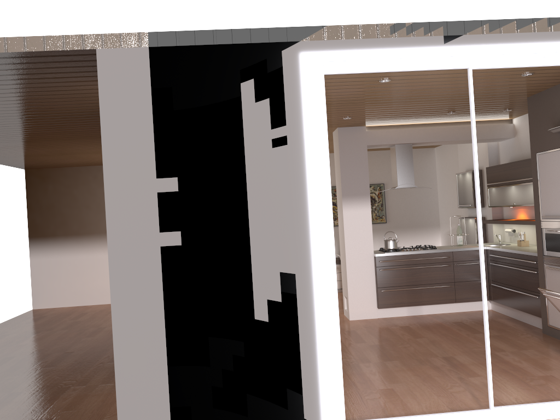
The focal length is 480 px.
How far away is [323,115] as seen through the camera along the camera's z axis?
3.32 meters

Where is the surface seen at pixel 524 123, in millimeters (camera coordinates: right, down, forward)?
(3372, -1187, 6682)

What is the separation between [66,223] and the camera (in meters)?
9.40

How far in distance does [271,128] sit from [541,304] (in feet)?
13.5

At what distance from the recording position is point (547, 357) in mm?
4686

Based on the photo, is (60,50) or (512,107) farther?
(512,107)

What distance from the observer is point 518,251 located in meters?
6.01

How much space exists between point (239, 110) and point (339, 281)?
21.1ft

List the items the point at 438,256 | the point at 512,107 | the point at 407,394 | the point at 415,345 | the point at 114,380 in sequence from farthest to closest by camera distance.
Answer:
the point at 438,256 > the point at 512,107 > the point at 415,345 > the point at 114,380 > the point at 407,394

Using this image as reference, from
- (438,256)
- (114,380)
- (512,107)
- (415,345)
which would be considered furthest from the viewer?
(438,256)

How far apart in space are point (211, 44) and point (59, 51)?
3.27 feet

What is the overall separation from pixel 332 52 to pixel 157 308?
2.08 m

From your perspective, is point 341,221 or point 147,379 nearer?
point 147,379

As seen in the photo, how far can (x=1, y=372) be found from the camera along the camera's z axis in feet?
17.3

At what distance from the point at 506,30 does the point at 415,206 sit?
21.9ft

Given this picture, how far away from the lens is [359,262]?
6781mm

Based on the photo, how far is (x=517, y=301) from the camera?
6.10 m

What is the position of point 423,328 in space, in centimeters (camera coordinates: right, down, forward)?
(179, 149, 606)

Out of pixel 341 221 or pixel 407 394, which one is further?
pixel 341 221

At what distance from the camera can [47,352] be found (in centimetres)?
603

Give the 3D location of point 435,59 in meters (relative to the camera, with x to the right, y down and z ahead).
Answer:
(1.08, -1.05, 3.37)

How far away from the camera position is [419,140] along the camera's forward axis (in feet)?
22.5

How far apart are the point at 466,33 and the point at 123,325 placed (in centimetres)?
306
